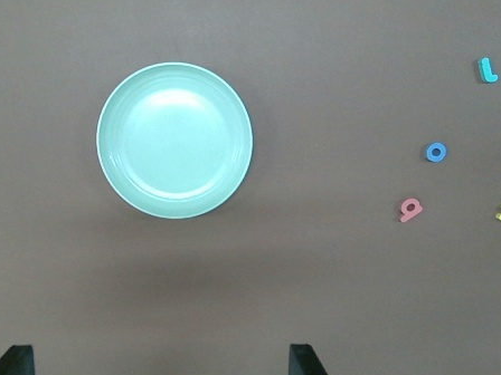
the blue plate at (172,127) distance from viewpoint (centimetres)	56.2
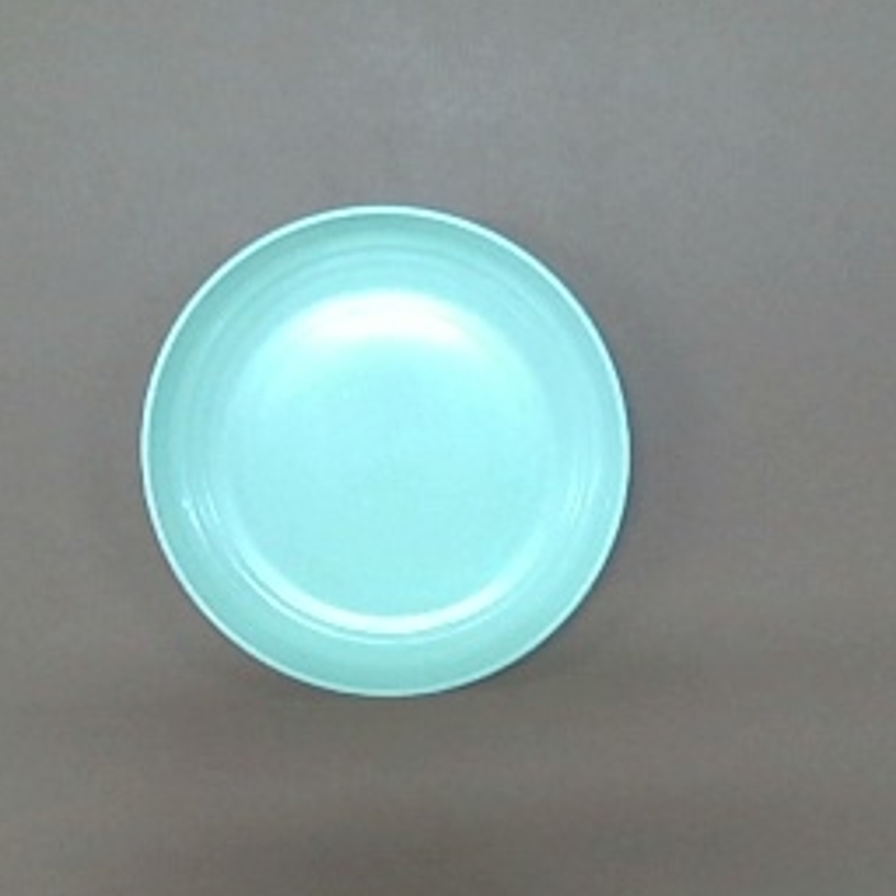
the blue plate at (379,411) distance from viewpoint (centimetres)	56.2
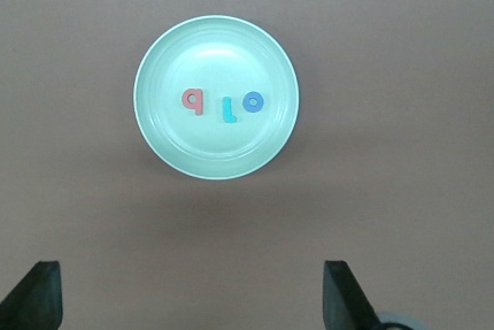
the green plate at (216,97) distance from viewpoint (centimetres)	55.0
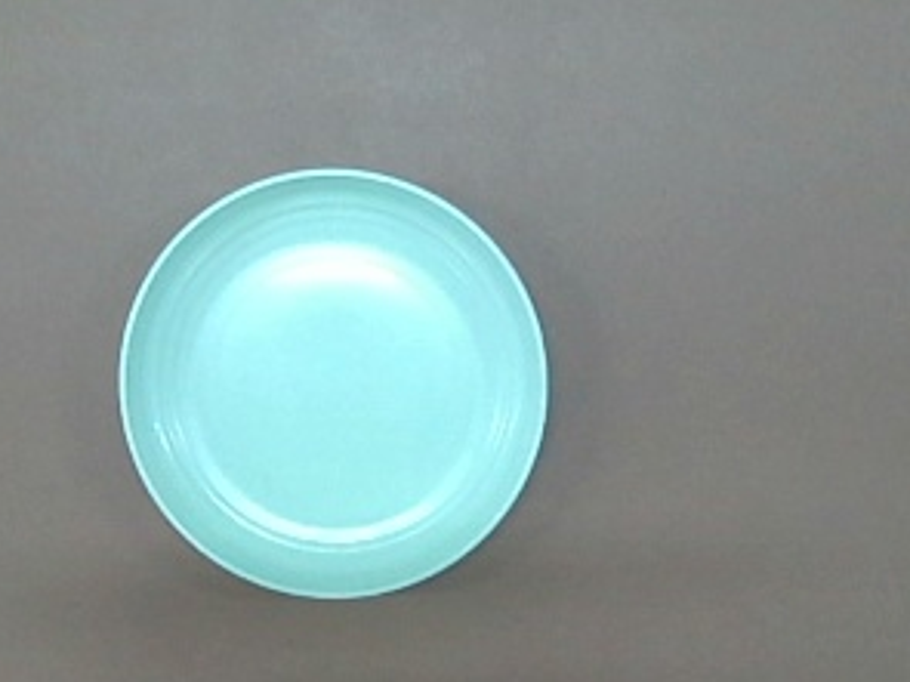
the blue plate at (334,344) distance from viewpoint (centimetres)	56.5
